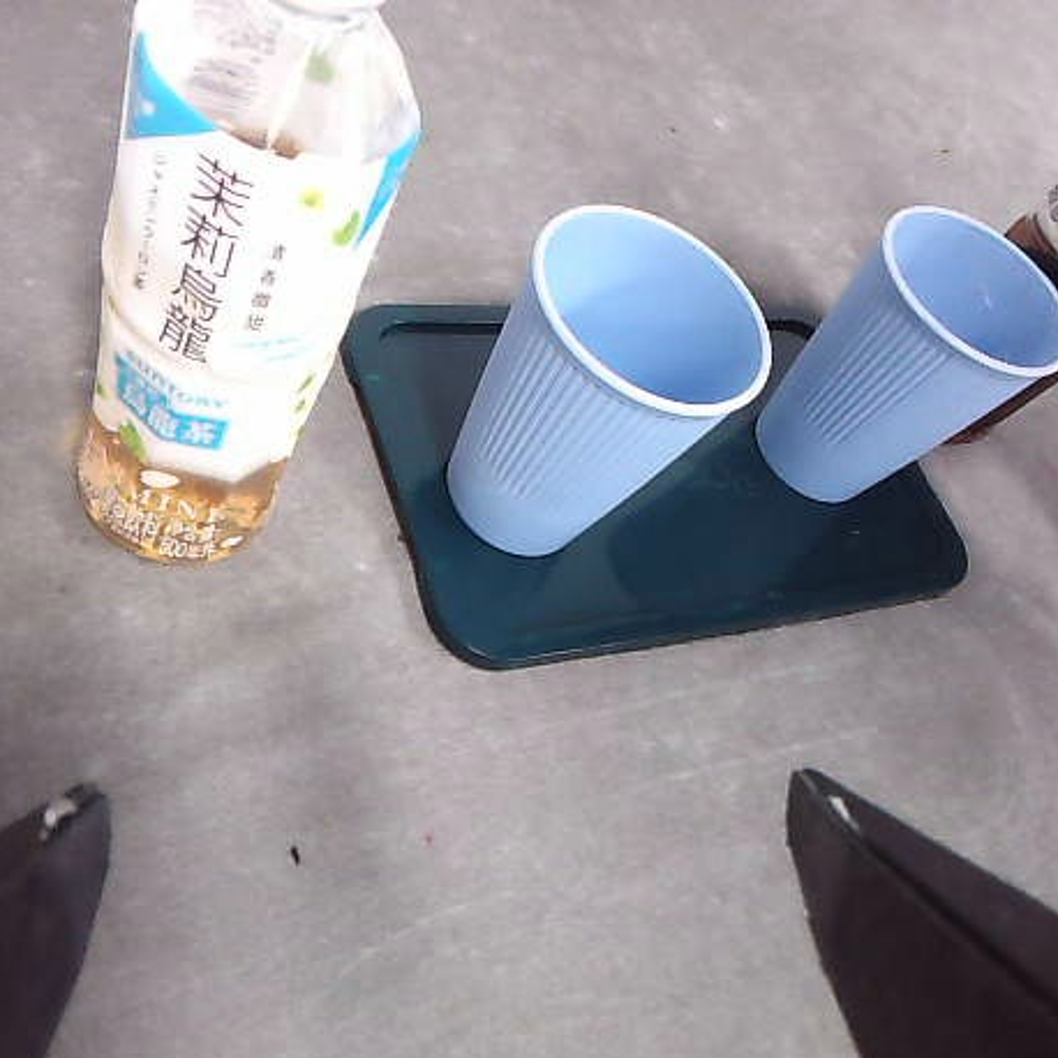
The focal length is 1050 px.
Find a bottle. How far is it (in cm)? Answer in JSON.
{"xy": [266, 144], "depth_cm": 21.9}
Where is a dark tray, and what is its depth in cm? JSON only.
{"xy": [714, 553], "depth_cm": 43.3}
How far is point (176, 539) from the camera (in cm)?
32.9
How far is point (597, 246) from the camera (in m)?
0.35
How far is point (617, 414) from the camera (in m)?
0.31
